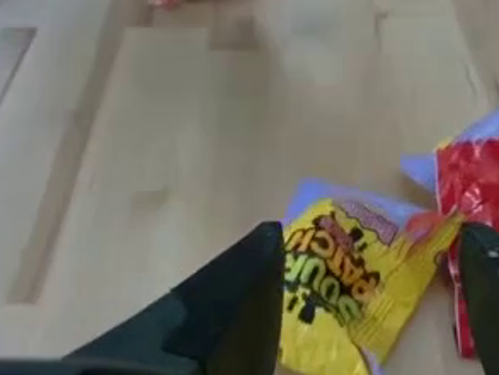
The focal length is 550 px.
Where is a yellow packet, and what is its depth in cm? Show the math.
Location: (365, 242)
Opposite edges: (302, 372), (383, 197)
Size in the image = √((383 − 302)² + (372 − 197)²) = 193 px
Actual size ≈ 6.3 cm
Distance = focal length × actual size / size in the image = 550 × 6.3 / 193 = 18.0 cm
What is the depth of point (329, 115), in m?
0.247
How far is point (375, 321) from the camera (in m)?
0.170
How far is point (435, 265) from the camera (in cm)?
18.4
